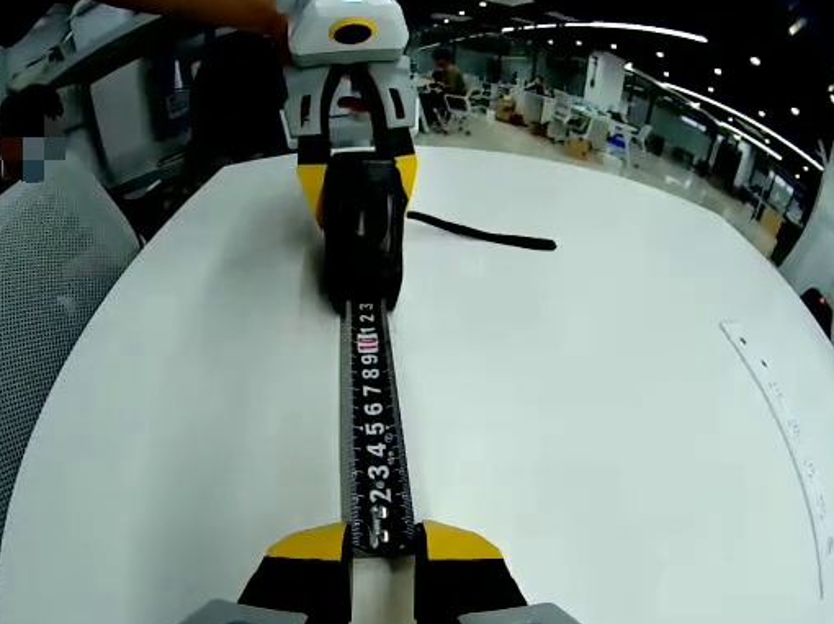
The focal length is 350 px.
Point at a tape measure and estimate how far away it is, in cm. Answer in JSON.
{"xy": [375, 451], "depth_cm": 13.7}
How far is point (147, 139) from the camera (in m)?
1.646
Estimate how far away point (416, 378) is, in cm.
18.1
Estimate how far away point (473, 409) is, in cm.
16.7
